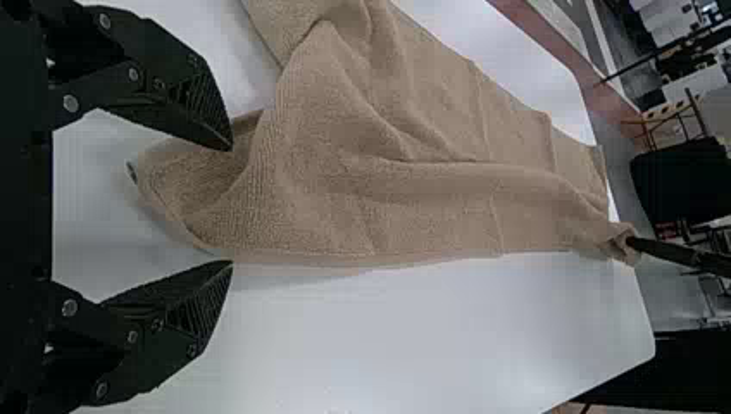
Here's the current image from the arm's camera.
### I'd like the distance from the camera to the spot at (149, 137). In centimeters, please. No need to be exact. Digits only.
21

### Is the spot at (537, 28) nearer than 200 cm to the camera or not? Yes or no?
No

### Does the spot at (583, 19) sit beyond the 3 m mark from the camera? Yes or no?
Yes

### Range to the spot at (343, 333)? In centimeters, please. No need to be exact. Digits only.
26

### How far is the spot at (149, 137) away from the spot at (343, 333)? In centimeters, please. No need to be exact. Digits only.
18

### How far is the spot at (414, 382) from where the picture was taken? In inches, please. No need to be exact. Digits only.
11

